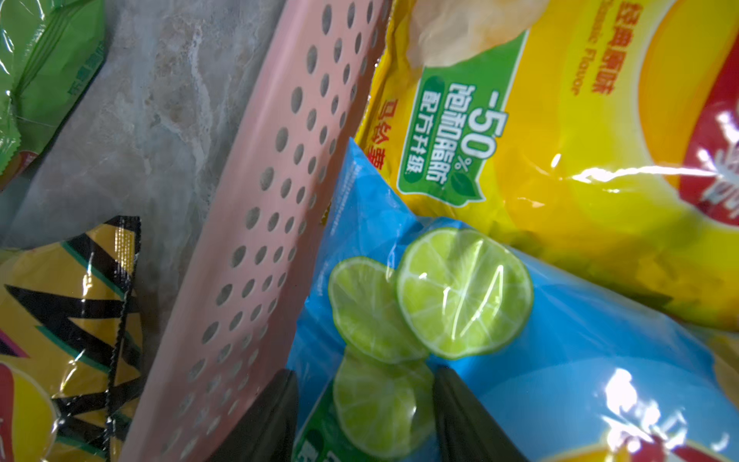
How far from the camera would you say pixel (203, 141) is?
Answer: Approximately 17.4 cm.
what depth is pixel (443, 27) at
Answer: Approximately 10.3 cm.
is pixel (629, 39) nearer to camera compared to pixel (115, 326)
Answer: Yes.
How far is pixel (565, 169) from where the picture was taken?
Answer: Approximately 9.8 cm.
What's the depth to pixel (636, 139)?
Answer: Approximately 9.1 cm.
What's the depth of pixel (120, 116) in this frame?
Answer: Approximately 18.2 cm.
